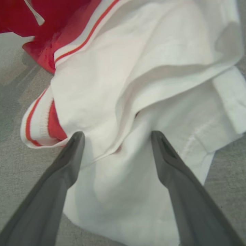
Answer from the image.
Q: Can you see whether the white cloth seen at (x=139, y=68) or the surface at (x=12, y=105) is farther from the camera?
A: Looks like the surface at (x=12, y=105).
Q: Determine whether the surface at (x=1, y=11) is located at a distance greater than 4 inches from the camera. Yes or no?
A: yes
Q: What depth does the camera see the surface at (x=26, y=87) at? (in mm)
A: Looks like 204 millimetres.
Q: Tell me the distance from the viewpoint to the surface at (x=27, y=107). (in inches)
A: 7.4 inches, roughly.
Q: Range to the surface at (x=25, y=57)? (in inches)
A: Its depth is about 9.5 inches.
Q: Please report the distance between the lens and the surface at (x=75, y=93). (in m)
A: Approximately 0.112 metres.
